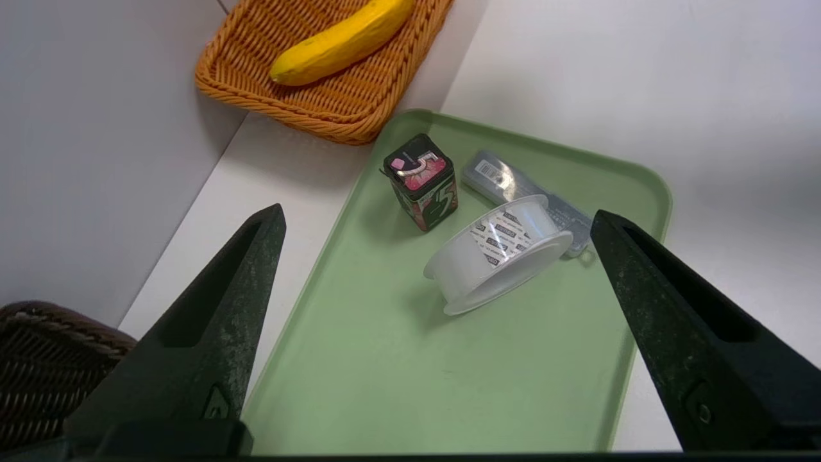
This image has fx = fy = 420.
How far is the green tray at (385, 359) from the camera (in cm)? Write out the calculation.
Physical span ≈ 27.5 cm
Opposite edges: (311, 274), (634, 357)
Span in the image = √((634 − 311)² + (357 − 274)²) = 333 px
Distance = focal length × physical span / span in the image = 420 × 27.5 / 333 = 34.7 cm
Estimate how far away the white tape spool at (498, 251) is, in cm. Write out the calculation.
Physical span ≈ 8.9 cm
Opposite edges: (439, 285), (553, 220)
Span in the image = √((553 − 439)² + (285 − 220)²) = 131 px
Distance = focal length × physical span / span in the image = 420 × 8.9 / 131 = 28.5 cm
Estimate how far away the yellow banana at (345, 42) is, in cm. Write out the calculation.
Physical span ≈ 4.0 cm
Opposite edges: (335, 25), (356, 61)
Span in the image = √((356 − 335)² + (61 − 25)²) = 42 px
Distance = focal length × physical span / span in the image = 420 × 4.0 / 42 = 40.0 cm
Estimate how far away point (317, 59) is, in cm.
41.5
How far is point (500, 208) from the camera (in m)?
0.270
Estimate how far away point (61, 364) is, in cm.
33.6
